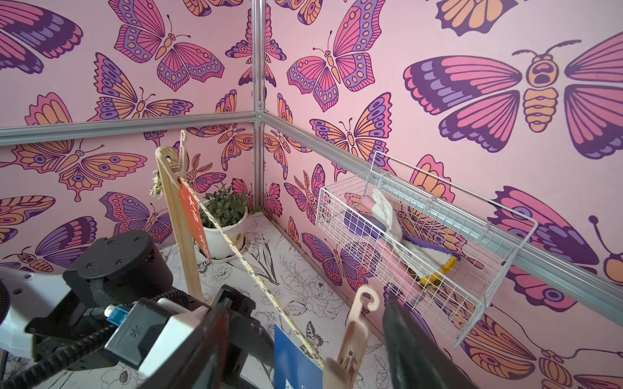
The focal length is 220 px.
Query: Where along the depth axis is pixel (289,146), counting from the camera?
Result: 752 millimeters.
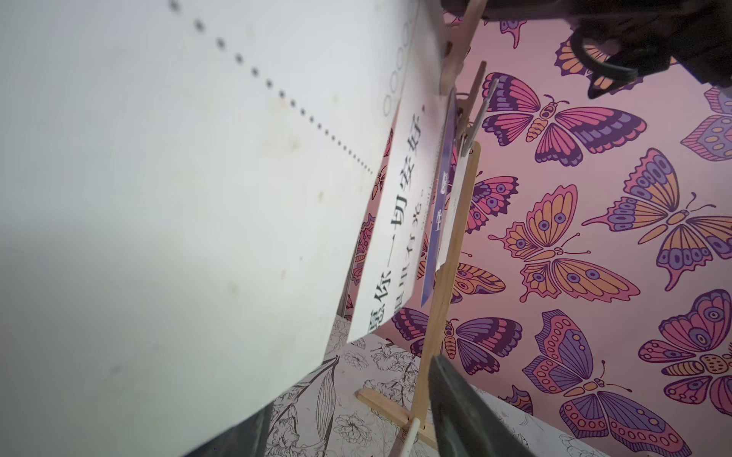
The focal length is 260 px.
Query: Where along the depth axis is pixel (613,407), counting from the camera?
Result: 530 millimeters.
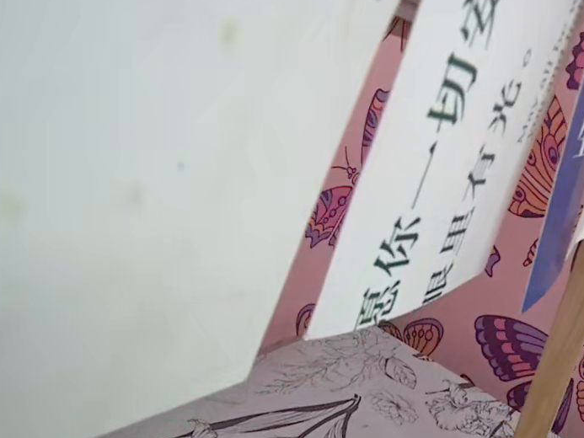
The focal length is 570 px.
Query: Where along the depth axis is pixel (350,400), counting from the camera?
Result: 640 millimeters.
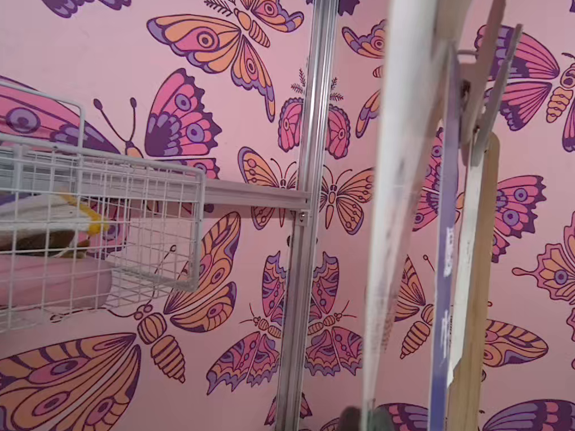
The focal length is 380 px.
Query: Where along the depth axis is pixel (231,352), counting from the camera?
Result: 625 millimeters.
